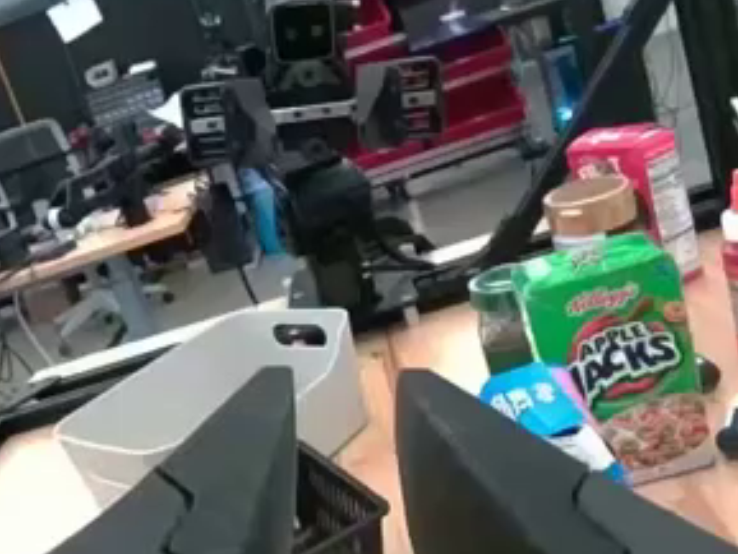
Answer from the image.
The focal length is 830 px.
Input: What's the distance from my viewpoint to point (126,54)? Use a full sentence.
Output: From where the picture was taken, point (126,54) is about 4527 mm away.
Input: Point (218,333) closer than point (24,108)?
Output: yes
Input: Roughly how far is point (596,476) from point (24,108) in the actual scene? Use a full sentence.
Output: The actual distance between point (596,476) and point (24,108) is close to 4947 mm.
